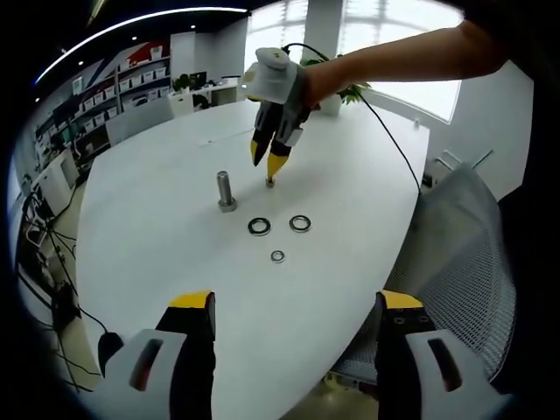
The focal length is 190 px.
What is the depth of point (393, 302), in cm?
8.8
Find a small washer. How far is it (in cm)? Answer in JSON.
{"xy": [255, 220], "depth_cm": 28.6}
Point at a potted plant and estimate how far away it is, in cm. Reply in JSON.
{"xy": [351, 94], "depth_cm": 80.2}
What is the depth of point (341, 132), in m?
0.67
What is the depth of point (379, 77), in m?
0.19
